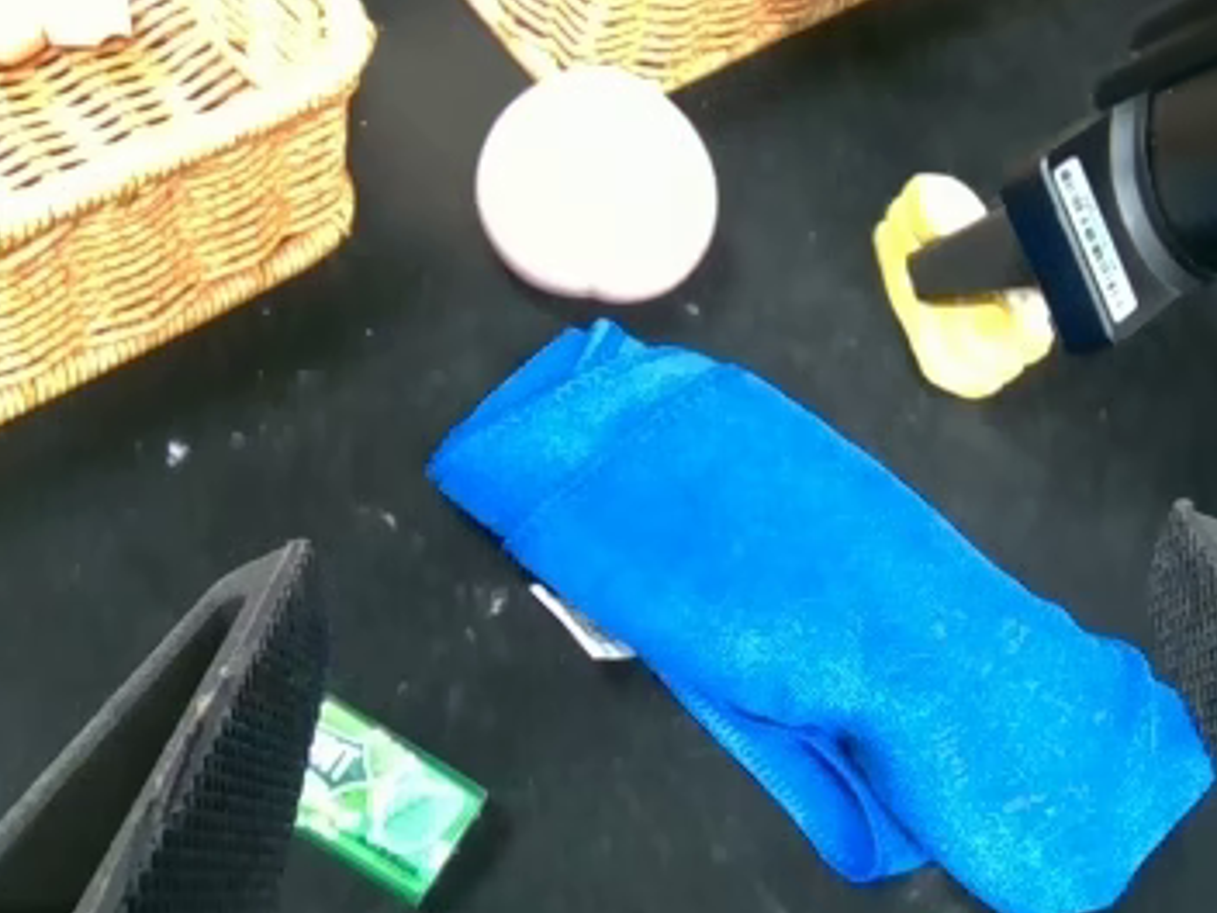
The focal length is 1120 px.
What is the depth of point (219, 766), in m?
0.09
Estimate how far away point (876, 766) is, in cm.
26.4
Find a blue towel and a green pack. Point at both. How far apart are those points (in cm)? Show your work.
Blue towel: at (966, 738), depth ~ 25.9 cm
Green pack: at (388, 807), depth ~ 25.4 cm
Offset in the image plane ~ 13.3 cm
Depth offset = 25.9 - 25.4 = 0.5 cm
Straight-line distance = sqrt(offset in the image plane**2 + depth offset**2) = sqrt(13.3**2 + 0.5**2) = 13.3 cm
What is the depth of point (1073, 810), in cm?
25.9
